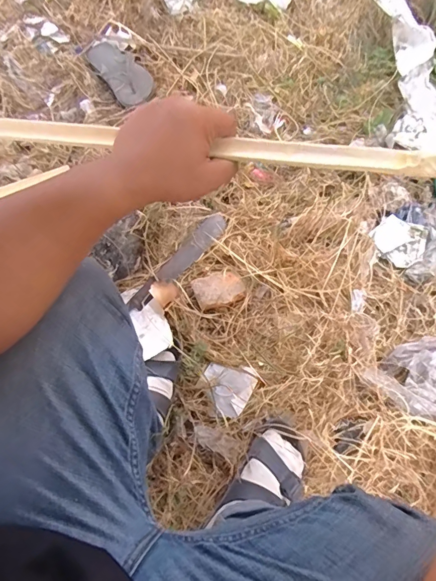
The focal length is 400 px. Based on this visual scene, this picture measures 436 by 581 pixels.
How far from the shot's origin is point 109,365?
39.1cm

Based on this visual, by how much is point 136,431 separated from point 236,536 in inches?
5.51

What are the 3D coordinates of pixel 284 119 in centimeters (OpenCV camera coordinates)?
(16.4, -42.3, 97.8)

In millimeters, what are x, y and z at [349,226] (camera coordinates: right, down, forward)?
(274, -134, 829)

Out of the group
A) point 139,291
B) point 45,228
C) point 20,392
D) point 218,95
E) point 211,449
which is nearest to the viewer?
point 45,228

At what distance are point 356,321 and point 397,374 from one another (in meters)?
0.118

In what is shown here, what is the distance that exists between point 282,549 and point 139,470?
15.6 cm

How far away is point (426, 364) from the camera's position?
0.702m

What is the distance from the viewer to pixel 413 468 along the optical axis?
66.4 cm

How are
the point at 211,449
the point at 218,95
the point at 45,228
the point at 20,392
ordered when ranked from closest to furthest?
the point at 45,228 → the point at 20,392 → the point at 211,449 → the point at 218,95

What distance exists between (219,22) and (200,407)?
1.003 m

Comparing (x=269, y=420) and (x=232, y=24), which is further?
(x=232, y=24)

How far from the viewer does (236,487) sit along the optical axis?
25.27 inches

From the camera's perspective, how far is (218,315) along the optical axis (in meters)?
0.786

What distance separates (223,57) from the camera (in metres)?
1.052

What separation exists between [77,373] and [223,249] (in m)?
0.513

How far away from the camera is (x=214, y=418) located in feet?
2.355

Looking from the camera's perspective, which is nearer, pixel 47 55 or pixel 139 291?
pixel 139 291

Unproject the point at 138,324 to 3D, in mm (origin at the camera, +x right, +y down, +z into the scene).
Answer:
(-158, 67, 790)

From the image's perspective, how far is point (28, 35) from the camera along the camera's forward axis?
108.5cm

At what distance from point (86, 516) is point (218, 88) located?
3.288 feet

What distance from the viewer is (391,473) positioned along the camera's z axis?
2.197 feet
